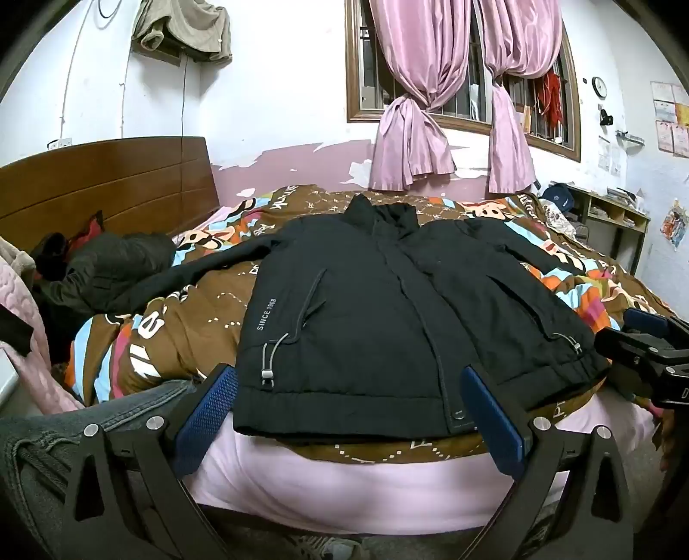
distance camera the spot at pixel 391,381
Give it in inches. 9.1
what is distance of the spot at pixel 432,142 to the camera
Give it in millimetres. 1258
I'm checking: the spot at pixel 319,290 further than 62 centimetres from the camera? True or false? false
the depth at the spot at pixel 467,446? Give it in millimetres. 233
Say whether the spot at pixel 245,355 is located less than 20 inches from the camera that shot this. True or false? true
